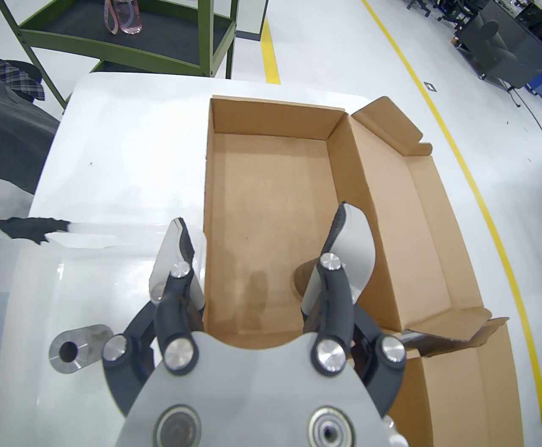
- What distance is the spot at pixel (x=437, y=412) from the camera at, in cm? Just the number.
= 19.1
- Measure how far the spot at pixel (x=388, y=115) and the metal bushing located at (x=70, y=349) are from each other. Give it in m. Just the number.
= 0.515
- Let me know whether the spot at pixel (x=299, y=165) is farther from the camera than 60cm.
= no
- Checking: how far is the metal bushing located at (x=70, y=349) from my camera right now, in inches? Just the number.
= 7.0
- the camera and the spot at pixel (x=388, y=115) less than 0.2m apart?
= no
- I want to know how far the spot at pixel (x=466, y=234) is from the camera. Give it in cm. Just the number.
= 114.4
